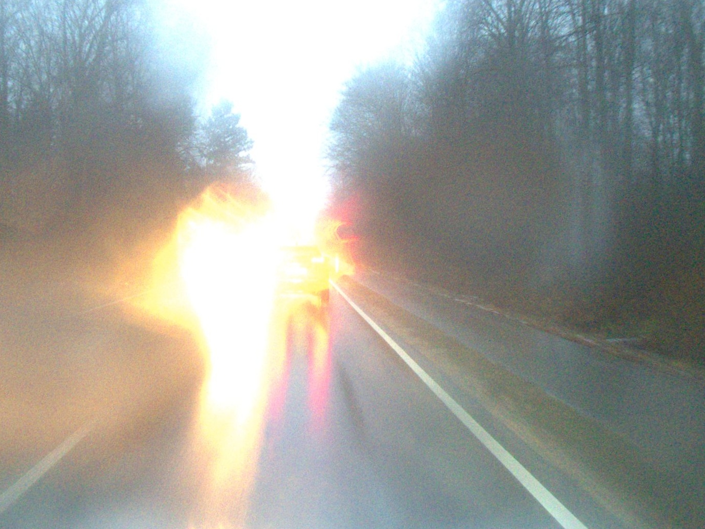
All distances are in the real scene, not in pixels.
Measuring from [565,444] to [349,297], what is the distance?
14.3 meters

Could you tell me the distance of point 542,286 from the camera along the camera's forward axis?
33959 millimetres

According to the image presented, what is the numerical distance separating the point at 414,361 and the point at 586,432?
4.02m

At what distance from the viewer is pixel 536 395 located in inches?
357

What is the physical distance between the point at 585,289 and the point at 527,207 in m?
17.0

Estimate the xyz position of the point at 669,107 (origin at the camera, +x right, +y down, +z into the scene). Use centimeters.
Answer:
(752, -355, 1995)

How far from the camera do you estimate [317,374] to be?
20937mm

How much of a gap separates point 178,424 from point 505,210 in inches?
1539

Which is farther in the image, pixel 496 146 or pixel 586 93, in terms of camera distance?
pixel 496 146

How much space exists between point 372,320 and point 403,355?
5.46 meters

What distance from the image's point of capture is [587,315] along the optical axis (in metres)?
24.6

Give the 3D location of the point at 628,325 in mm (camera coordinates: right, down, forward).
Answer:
(7154, 1500, 21917)

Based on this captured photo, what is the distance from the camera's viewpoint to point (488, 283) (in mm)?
35182

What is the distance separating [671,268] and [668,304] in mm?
3868

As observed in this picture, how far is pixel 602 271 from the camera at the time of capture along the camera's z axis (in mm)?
23809

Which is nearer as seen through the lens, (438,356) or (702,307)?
(438,356)

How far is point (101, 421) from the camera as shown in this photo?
7.17 m

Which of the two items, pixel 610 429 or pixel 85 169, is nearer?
pixel 610 429

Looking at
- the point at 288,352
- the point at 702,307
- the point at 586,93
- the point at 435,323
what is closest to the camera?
the point at 435,323

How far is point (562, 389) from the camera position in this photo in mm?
9336

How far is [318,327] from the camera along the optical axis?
828 inches

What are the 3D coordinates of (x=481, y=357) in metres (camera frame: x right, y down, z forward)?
(1.84, 1.26, 11.99)

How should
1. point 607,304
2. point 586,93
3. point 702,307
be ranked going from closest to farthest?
point 702,307
point 607,304
point 586,93
